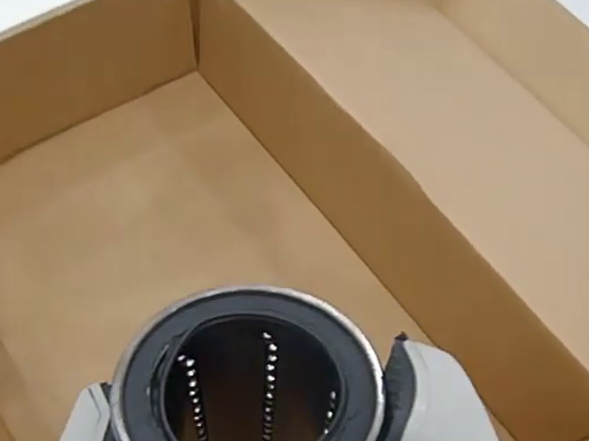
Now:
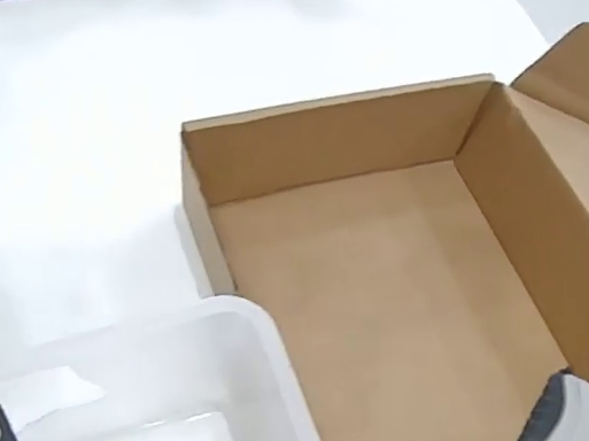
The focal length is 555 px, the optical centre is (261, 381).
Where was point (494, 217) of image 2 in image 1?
[251, 123]
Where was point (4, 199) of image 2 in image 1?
out of view
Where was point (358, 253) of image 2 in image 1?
[99, 210]
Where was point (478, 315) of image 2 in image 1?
[251, 241]
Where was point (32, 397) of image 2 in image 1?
out of view
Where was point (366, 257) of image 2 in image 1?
[109, 213]
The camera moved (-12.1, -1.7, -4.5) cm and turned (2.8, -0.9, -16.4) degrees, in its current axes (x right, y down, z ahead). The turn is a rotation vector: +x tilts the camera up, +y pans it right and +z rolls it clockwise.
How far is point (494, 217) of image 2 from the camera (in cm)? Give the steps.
Same point in image 1: (251, 123)
Lens distortion: too large to triangulate
Depth ≈ 37.6 cm
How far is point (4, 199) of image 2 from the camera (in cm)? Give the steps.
Same point in image 1: out of view, so can't triangulate
Depth ≈ 35.8 cm
